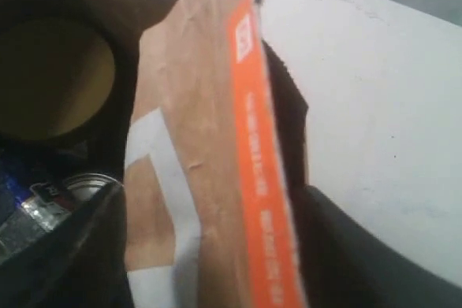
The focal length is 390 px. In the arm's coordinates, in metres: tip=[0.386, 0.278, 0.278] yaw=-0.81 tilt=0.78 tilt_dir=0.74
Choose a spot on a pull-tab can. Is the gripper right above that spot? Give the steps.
Pull-tab can: pixel (88, 186)
Going straight down, the gripper lands at: (194, 261)
Error right in the picture ≈ -0.077 m
Error up in the picture ≈ 0.043 m
Picture right, in the arm's axes = (cos(yaw), sin(yaw)) = (cos(-0.81), sin(-0.81)) = (0.689, -0.724)
Picture up, in the arm's axes = (-sin(yaw), cos(yaw)) = (0.724, 0.689)
Move = error right × picture right + error up × picture up = -0.077 × (0.689, -0.724) + 0.043 × (0.724, 0.689) = (-0.022, 0.085) m
New position = tip + move = (0.386, 0.278) + (-0.022, 0.085) = (0.364, 0.363) m
Length of the move = √((-0.022)² + 0.085²) = 0.088 m
Lined up (within 0.02 m)? 0.088 ≥ 0.02, so no
